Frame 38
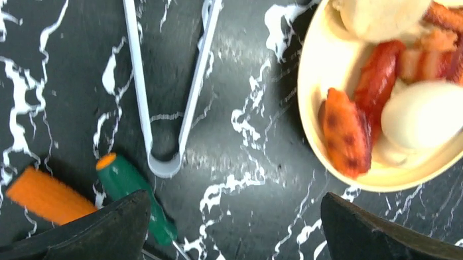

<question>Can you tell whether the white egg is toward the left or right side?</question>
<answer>Right</answer>
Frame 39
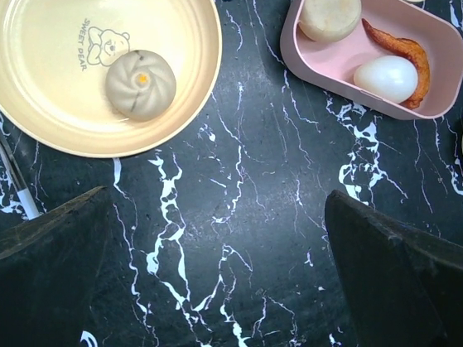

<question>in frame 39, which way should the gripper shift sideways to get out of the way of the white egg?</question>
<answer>Left</answer>
